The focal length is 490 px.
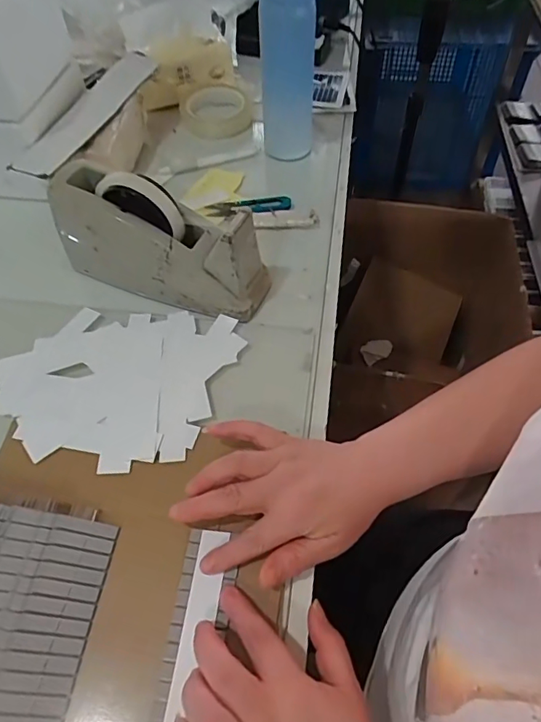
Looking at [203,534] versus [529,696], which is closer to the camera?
[529,696]

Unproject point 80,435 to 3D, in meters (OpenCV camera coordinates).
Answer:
(-0.160, 0.063, 0.425)

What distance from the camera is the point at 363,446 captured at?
38.8 centimetres

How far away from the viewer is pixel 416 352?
1.151 metres

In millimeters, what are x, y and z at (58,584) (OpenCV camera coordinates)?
(-145, 153, 348)

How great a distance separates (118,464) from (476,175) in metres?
1.851

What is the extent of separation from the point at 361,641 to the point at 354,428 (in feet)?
1.313

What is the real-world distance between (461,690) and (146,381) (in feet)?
1.078

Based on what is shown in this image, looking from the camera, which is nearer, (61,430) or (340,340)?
(61,430)

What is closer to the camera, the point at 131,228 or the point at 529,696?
the point at 529,696

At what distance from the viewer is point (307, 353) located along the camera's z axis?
1.573ft

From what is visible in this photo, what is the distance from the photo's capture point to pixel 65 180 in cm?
47.9

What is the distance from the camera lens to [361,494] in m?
0.364

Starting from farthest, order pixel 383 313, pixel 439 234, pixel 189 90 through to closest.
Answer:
pixel 383 313 > pixel 439 234 > pixel 189 90

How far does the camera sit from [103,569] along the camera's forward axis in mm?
363

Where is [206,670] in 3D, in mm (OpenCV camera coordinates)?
(-37, 180, 295)

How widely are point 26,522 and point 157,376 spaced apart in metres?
0.157

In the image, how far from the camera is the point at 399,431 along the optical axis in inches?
15.45

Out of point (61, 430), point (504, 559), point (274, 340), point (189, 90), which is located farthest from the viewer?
point (189, 90)

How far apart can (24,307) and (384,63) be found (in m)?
1.379

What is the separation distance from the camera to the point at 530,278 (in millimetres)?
1314

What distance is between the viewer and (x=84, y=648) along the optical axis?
0.337m
